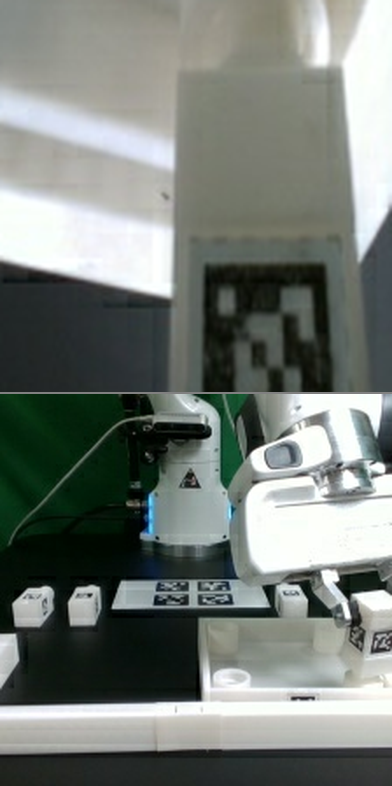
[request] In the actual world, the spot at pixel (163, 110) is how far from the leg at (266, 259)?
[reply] 0.06 metres.
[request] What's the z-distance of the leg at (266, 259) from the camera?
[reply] 0.07 metres.
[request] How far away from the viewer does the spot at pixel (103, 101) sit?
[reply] 0.13 metres.
